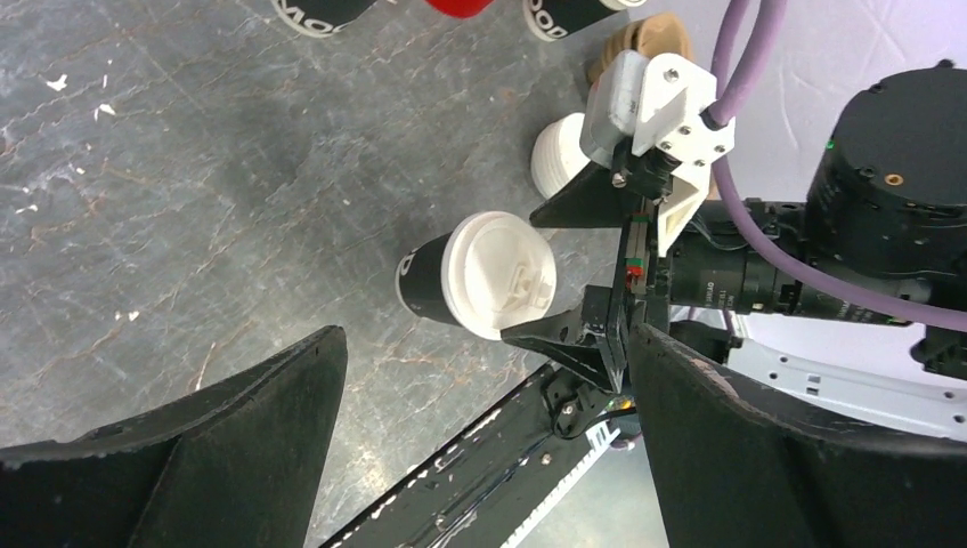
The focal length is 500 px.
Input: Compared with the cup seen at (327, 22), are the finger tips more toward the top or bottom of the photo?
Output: The finger tips are closer to the bottom edge than the cup seen at (327, 22).
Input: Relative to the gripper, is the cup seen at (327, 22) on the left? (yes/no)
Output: Yes.
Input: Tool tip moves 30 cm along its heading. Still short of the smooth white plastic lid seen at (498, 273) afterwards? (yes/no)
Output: No.
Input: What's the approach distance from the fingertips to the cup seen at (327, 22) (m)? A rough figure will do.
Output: Estimated 0.29 m.
